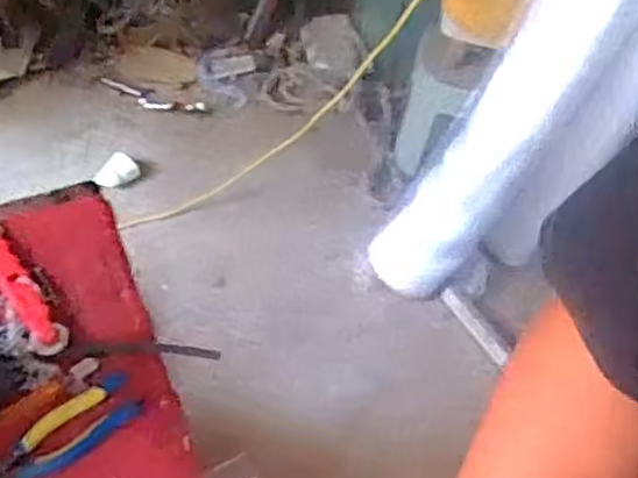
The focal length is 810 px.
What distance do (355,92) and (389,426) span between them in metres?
0.902

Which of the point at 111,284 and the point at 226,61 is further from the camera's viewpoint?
the point at 226,61

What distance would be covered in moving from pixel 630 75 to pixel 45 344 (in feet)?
4.124

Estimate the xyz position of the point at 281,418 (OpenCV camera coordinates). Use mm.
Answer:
(-76, 358, 1621)

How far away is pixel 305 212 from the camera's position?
200.7cm

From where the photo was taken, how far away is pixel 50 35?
224.8 cm

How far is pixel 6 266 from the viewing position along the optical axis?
0.797 metres

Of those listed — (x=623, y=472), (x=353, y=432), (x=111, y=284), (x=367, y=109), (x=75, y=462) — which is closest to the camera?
(x=623, y=472)

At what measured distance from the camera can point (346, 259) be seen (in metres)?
1.917

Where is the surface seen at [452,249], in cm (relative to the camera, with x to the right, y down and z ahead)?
(29.9, 2.3, 184.7)

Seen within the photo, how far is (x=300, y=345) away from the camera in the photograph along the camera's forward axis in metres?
1.765

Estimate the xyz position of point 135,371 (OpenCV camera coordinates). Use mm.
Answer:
(-175, 127, 762)

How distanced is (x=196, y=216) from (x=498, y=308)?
74.9 centimetres

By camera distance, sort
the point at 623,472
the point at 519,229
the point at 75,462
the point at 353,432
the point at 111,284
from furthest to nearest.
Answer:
the point at 519,229, the point at 353,432, the point at 111,284, the point at 75,462, the point at 623,472

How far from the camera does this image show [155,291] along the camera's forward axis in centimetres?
182.4

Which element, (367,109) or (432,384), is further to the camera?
(367,109)

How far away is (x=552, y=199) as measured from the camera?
6.051 ft

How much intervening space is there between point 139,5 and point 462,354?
1497 millimetres

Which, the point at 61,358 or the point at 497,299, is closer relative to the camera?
the point at 61,358

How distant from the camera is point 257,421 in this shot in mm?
1591

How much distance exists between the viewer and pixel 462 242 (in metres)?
1.839

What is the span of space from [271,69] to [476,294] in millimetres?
933

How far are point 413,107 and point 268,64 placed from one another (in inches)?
23.78
